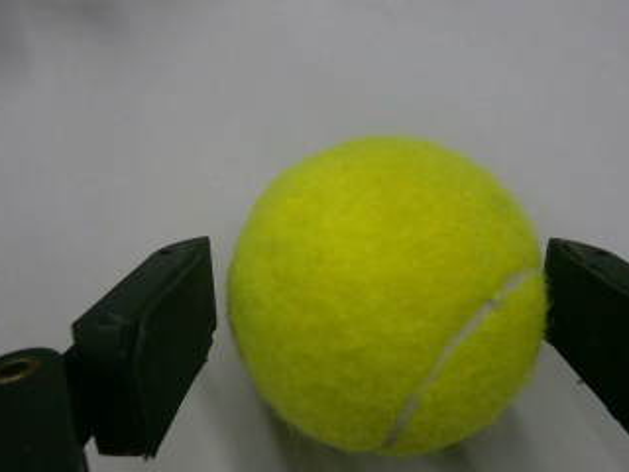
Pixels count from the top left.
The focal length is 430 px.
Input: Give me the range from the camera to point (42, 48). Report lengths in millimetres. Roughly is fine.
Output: 185
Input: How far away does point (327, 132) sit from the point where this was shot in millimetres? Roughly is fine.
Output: 156
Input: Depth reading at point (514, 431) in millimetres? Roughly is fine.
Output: 109
